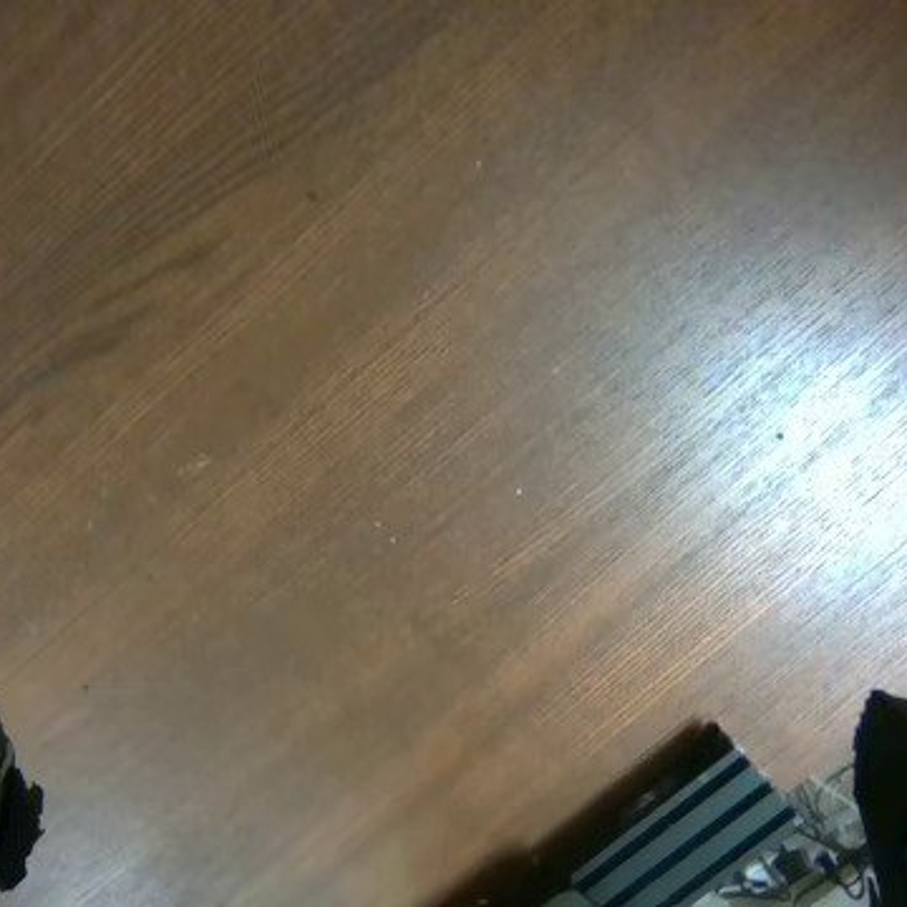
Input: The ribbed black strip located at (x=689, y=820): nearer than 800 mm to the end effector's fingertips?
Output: yes
